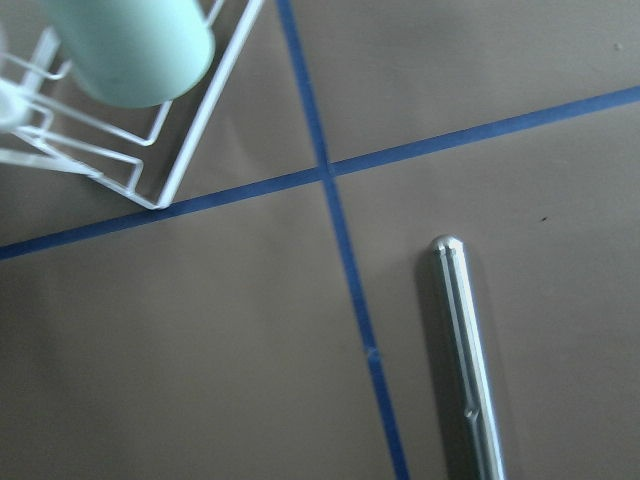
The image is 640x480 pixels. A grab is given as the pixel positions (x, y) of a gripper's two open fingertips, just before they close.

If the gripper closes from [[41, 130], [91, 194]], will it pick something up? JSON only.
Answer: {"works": false, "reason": "slips"}

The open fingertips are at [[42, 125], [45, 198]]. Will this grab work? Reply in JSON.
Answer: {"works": false, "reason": "slips"}

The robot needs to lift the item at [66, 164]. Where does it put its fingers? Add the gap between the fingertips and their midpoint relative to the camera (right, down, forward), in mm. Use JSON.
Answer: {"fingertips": [[68, 125], [69, 199]], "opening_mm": 55, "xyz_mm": [-186, -59, 344]}

